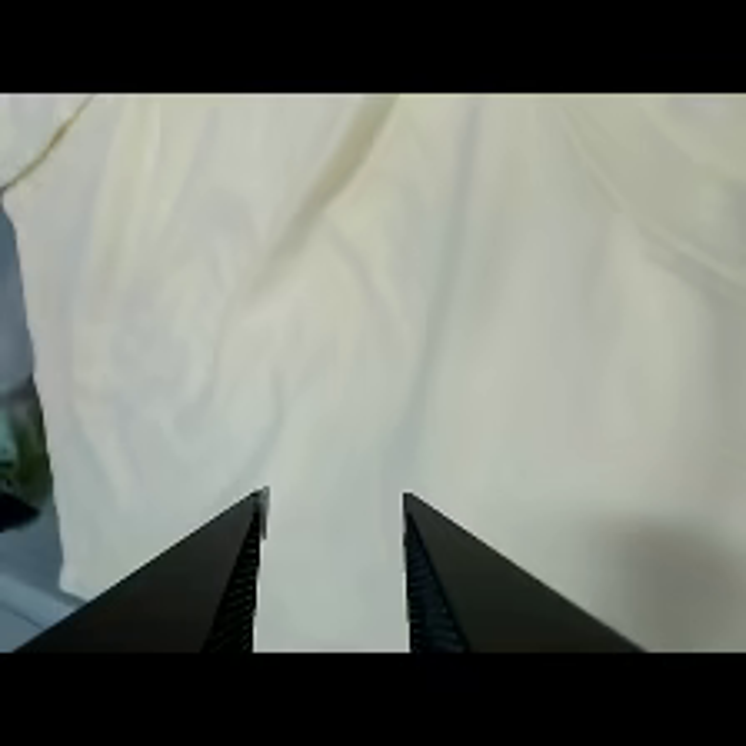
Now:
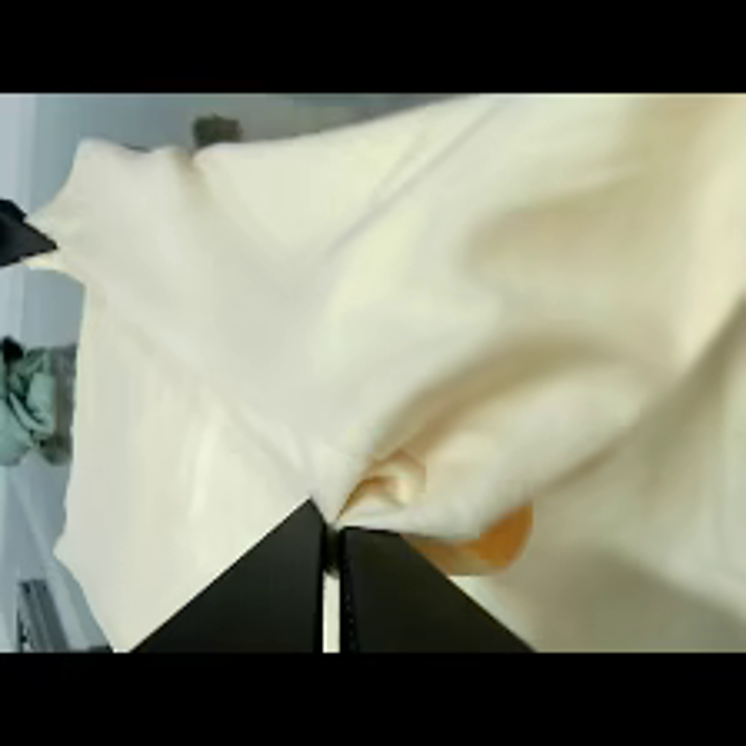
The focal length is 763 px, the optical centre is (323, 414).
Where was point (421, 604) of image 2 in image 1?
on the gripper
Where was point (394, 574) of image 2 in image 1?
on the gripper
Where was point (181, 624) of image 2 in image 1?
on the gripper
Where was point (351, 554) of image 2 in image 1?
on the gripper
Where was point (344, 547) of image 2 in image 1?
on the gripper
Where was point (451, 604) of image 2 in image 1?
on the gripper
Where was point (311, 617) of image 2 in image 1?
on the gripper
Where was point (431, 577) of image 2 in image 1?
on the gripper
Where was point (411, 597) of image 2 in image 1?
on the gripper
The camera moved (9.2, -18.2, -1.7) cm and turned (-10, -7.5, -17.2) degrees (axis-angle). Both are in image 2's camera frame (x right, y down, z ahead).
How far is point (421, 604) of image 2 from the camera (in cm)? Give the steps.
In image 1: it moves with the camera, so can't triangulate
Estimated depth ≈ 11.3 cm
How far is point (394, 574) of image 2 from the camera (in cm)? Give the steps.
In image 1: it moves with the camera, so can't triangulate
Estimated depth ≈ 12.4 cm
